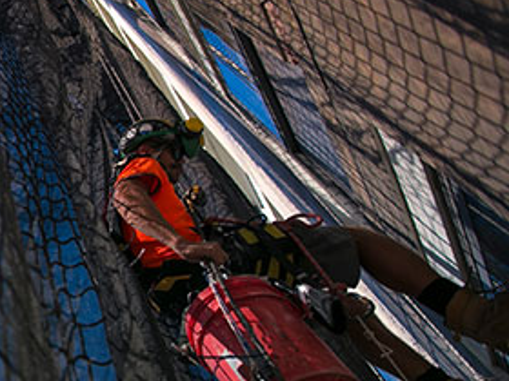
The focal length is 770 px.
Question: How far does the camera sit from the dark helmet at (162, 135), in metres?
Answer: 2.547 m

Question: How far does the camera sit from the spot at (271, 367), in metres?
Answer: 1.758 m

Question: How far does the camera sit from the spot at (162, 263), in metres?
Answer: 2.272 m

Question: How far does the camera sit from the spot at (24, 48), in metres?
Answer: 3.339 m

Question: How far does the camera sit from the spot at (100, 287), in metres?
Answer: 2.178 m

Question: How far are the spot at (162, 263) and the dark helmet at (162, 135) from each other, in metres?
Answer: 0.502 m

